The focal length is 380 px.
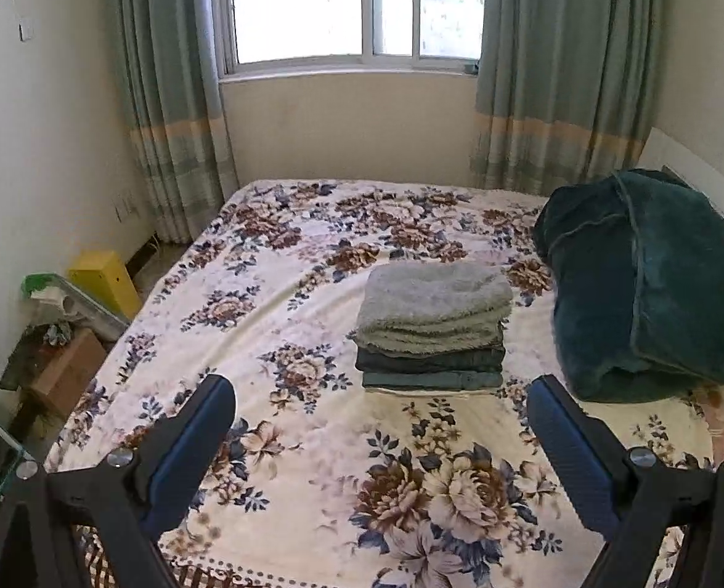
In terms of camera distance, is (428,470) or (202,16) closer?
(428,470)

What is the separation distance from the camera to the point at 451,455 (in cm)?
73.8

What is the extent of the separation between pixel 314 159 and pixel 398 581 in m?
1.847

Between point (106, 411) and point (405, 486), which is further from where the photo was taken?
point (106, 411)

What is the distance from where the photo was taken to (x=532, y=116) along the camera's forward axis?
1.456 meters

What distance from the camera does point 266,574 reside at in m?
0.535

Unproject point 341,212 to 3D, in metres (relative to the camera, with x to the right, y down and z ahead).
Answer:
(-0.081, -0.322, 1.464)

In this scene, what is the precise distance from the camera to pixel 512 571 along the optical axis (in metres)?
0.519

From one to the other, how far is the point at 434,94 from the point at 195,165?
1342mm

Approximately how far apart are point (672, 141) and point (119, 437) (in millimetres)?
2200

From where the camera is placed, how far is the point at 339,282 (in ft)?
3.789

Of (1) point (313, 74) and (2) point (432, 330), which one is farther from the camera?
(1) point (313, 74)

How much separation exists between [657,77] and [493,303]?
1.553m

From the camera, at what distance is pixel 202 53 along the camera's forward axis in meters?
1.508

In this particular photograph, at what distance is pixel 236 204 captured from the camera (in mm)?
1600

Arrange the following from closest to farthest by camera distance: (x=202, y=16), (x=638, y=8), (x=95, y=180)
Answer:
1. (x=638, y=8)
2. (x=202, y=16)
3. (x=95, y=180)

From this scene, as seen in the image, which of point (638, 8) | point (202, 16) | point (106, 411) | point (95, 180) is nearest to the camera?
point (106, 411)

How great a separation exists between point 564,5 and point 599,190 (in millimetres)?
866

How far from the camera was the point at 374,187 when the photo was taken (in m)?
1.601

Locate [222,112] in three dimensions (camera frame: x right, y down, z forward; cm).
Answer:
(-74.3, -93.8, 172.6)

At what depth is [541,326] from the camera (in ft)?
3.219

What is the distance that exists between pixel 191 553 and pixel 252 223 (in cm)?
120.5

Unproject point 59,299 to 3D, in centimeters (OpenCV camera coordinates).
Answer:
(-129.1, 4.7, 123.2)
